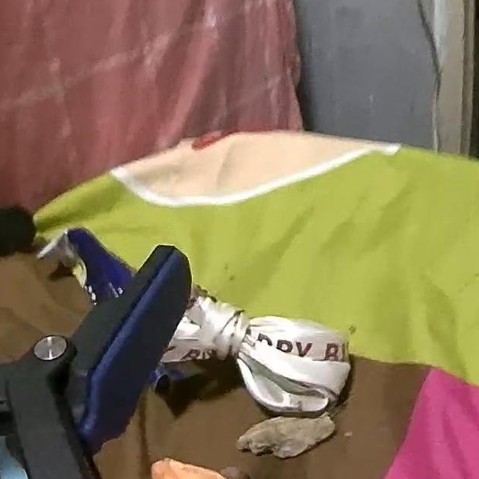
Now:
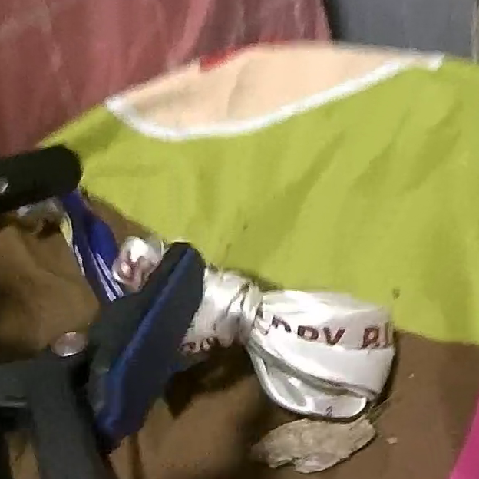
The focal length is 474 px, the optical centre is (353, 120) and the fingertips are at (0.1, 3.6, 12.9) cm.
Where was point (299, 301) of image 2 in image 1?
[278, 323]
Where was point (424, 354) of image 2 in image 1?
[373, 372]
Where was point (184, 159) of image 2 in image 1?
[180, 222]
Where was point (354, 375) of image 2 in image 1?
[319, 378]
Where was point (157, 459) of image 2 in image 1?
[161, 449]
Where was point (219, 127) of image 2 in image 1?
[209, 199]
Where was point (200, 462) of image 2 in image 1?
[197, 450]
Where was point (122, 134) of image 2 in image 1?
[124, 199]
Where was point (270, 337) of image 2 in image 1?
[256, 348]
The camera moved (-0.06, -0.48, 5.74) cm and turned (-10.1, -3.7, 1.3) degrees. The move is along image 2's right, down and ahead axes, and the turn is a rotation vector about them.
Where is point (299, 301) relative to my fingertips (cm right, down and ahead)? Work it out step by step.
Match in image 1: (278, 323)
Lens distortion: too large to triangulate
Estimated depth ≈ 14.2 cm
Right of the camera ≈ -1.7 cm
Down from the camera ≈ 5.7 cm
Offset = (right, down, depth) - fingertips = (-1.7, 5.7, 14.2) - (0.1, 3.6, 12.9) = (-1.8, 2.1, 1.3) cm
If I closed now, would that point be between the fingertips? no
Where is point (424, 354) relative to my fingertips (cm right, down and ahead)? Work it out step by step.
Match in image 1: (373, 372)
Lens distortion: too large to triangulate
Estimated depth ≈ 15.4 cm
Right of the camera ≈ 2.5 cm
Down from the camera ≈ 8.4 cm
Offset = (right, down, depth) - fingertips = (2.5, 8.4, 15.4) - (0.1, 3.6, 12.9) = (2.4, 4.8, 2.5) cm
If I closed now, would that point be between the fingertips? no
